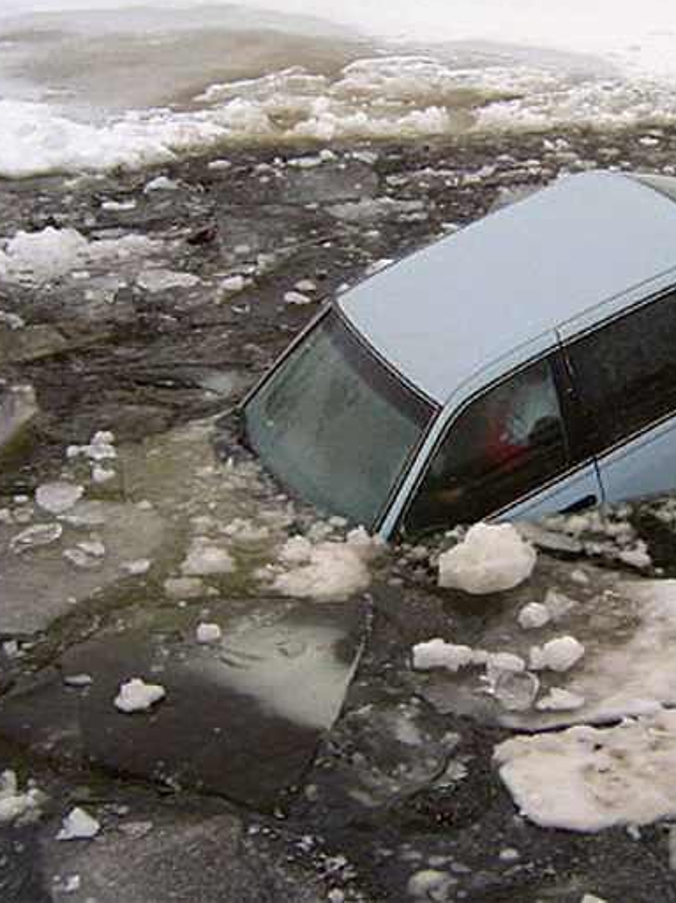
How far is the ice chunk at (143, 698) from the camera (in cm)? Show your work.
Edges: (114, 696), (166, 696)
True span ≈ 17.0 cm
Span in pixels = 166 − 114 = 52 px
Focal length ≈ 1560 px
Distance from the camera = focal length × true span ÷ span in pixels = 1560 × 17.0 ÷ 52 = 510.0 cm
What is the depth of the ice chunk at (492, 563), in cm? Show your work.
Edges: (437, 559), (537, 559)
True span ≈ 35.3 cm
Span in pixels = 537 − 437 = 100 px
Distance from the camera = focal length × true span ÷ span in pixels = 1560 × 35.3 ÷ 100 = 550.7 cm
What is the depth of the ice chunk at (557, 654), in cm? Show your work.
Edges: (531, 668), (581, 643)
True span ≈ 18.6 cm
Span in pixels = √((581 − 531)² + (668 − 643)²) = 56 px
Distance from the camera = focal length × true span ÷ span in pixels = 1560 × 18.6 ÷ 56 = 518.1 cm
